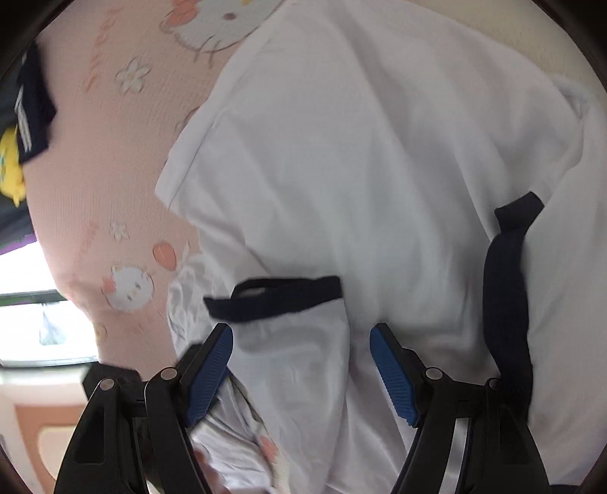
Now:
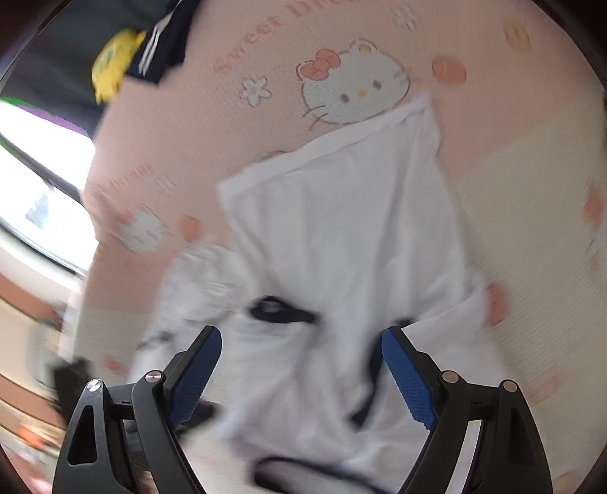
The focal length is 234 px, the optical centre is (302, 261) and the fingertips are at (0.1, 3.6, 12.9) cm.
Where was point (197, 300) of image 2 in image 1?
[201, 329]
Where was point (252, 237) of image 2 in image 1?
[212, 222]
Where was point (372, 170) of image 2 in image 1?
[303, 48]
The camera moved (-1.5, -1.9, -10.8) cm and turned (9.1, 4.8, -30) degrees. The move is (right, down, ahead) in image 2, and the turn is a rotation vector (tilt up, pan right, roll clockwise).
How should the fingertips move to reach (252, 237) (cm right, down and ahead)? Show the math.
Same point in image 1: (212, 222)
Lens distortion: small
With the camera's turn undone = (212, 222) rotated by (-9.1, -4.8, 30) degrees = (215, 213)
Shift in x = 215 - 252 = -37 px
Pixels from centre = 215 - 302 = -87 px
Depth = (focal length * move right - pixels from centre * move ahead) / shift = (234 * (-1.5) - (-87) * (-10.8)) / (-37) = (-351 - 939.6) / (-37) = -1290.6 / (-37) = 34.9 cm
Right of the camera ~ -7.7 cm
Down from the camera ~ -3.7 cm
Offset = (right, down, depth) - fingertips = (-7.7, -3.7, 34.9) - (0.1, 3.6, 12.9) = (-7.8, -7.3, 22.0) cm
Between the fingers? no
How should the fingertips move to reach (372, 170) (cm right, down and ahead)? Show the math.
Same point in image 1: (303, 48)
Lens distortion: too large to triangulate
Depth ~ 26.6 cm
Right of the camera ~ 8.7 cm
Down from the camera ~ -11.3 cm
Offset = (right, down, depth) - fingertips = (8.7, -11.3, 26.6) - (0.1, 3.6, 12.9) = (8.6, -14.9, 13.7) cm
Between the fingers? no
